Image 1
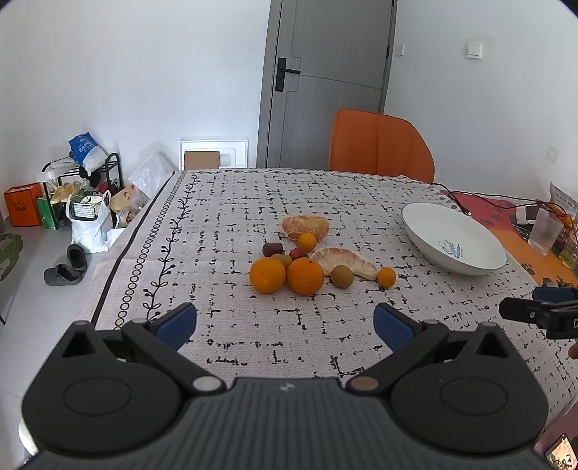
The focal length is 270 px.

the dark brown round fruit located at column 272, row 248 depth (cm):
33.3
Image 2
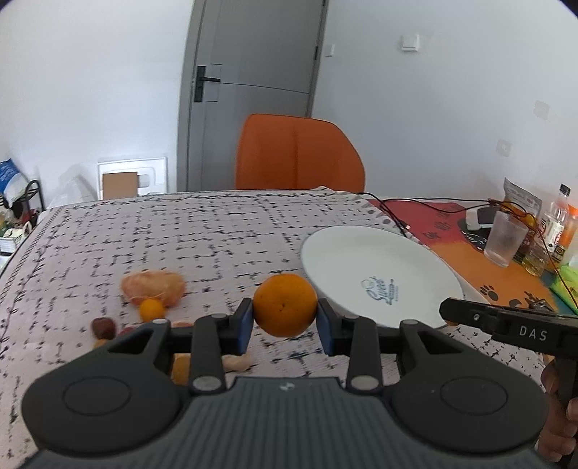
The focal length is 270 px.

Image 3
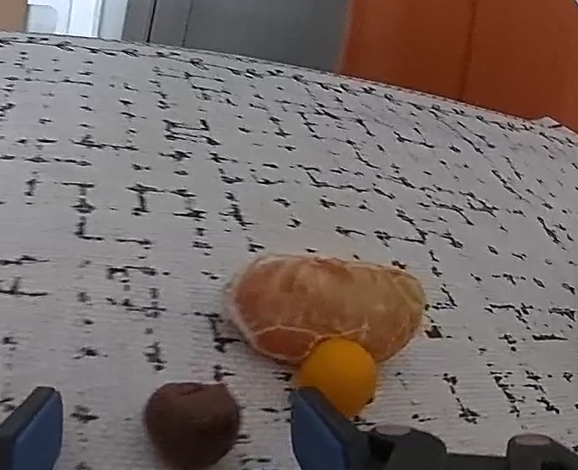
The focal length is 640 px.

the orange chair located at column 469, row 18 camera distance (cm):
81.4
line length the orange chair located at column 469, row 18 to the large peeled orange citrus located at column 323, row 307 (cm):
72.9
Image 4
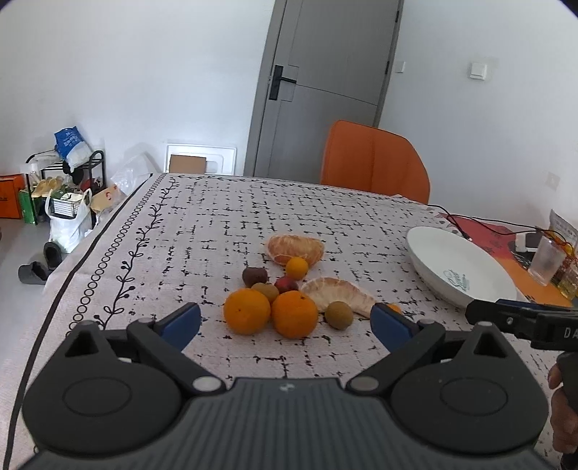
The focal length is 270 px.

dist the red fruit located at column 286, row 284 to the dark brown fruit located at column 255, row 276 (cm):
3.3
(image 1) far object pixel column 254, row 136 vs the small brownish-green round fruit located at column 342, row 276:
pixel column 254, row 136
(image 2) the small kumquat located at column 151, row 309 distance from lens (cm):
21.5
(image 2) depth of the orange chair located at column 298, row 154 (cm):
86.4
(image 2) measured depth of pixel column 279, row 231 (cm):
40.9
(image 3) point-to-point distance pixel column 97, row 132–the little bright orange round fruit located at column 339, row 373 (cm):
18.6
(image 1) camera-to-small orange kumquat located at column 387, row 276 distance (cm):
30.8
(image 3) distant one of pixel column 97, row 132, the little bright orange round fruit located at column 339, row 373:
pixel column 97, row 132
